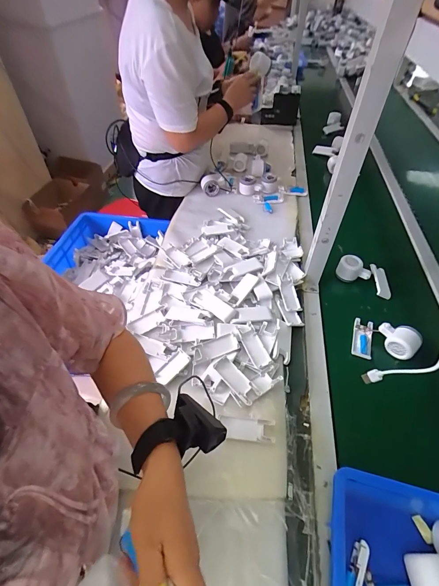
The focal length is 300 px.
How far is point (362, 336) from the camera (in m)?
0.674
